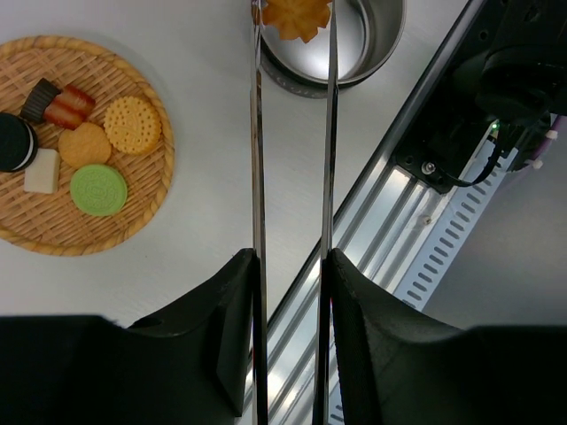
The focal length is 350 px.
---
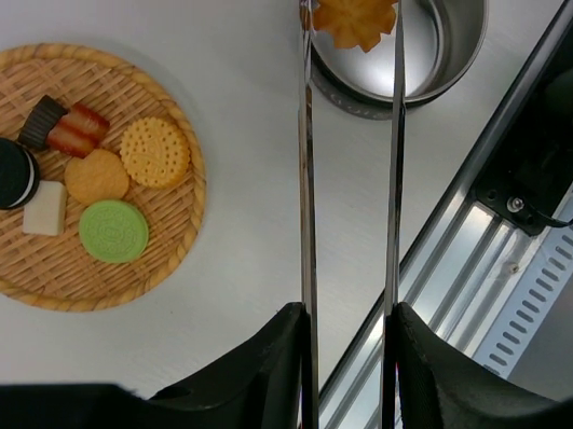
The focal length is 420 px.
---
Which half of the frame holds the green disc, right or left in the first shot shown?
Left
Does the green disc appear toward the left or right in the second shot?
Left
